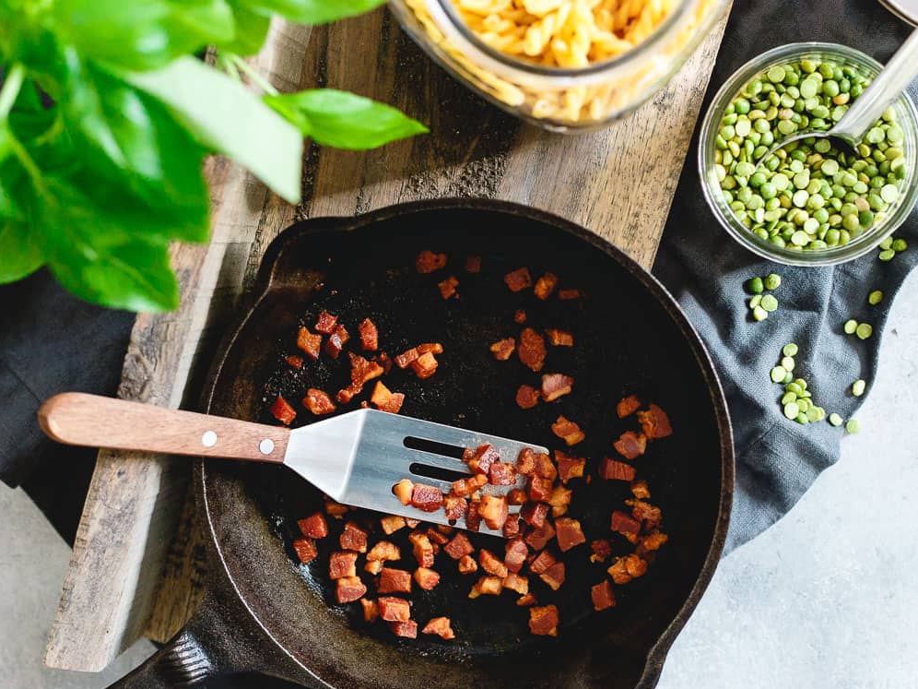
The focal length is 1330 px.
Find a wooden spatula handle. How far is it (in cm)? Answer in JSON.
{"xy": [156, 430], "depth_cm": 57.0}
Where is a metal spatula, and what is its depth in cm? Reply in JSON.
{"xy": [309, 450], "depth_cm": 61.2}
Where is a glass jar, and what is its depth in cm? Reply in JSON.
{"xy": [865, 236], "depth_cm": 65.0}
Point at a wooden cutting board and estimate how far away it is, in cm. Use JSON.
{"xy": [216, 275], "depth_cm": 60.2}
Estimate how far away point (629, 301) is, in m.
0.638
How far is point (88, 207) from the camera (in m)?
0.464
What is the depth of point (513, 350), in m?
0.641
